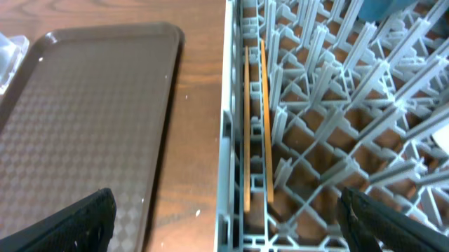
How much approach distance remains between the fingertips and the chopsticks at (265, 120)?
A: 13.0 centimeters
B: 8.4 centimeters
C: 20.0 centimeters
C
does the tool need to go right to center on the chopsticks at (265, 120)
A: No
B: Yes
B
